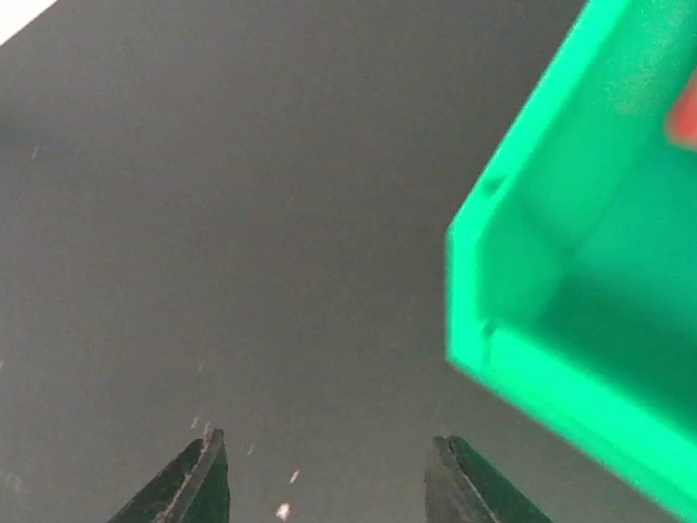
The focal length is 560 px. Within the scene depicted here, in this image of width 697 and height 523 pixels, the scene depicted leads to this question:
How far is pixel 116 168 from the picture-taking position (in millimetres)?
428

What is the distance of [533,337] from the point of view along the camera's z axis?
17.9cm

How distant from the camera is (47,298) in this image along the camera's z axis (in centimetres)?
44.2

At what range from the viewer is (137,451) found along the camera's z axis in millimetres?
339

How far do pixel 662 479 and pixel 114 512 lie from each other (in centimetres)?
31.0

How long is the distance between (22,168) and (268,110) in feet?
1.074

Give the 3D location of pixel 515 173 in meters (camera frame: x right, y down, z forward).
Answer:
(0.048, -0.025, 0.164)

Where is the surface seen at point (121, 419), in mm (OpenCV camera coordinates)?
(-148, 104, 354)

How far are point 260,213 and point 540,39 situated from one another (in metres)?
0.171

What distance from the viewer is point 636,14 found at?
168mm

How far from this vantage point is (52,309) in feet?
1.422

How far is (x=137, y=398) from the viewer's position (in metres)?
0.350

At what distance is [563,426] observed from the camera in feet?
0.588

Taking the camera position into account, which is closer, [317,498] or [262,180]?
[317,498]

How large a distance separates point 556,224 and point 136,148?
0.331 m

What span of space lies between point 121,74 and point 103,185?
10.0 centimetres

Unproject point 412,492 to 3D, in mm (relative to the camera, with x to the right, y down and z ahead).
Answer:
(27, 98, 237)

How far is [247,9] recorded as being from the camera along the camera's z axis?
38.3 cm

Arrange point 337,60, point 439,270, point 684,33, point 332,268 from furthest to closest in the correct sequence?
point 337,60, point 332,268, point 439,270, point 684,33

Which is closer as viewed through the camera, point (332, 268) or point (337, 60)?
point (332, 268)

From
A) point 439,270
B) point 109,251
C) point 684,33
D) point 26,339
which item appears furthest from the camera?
point 26,339

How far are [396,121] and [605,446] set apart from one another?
182 millimetres

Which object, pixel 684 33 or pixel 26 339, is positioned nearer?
pixel 684 33
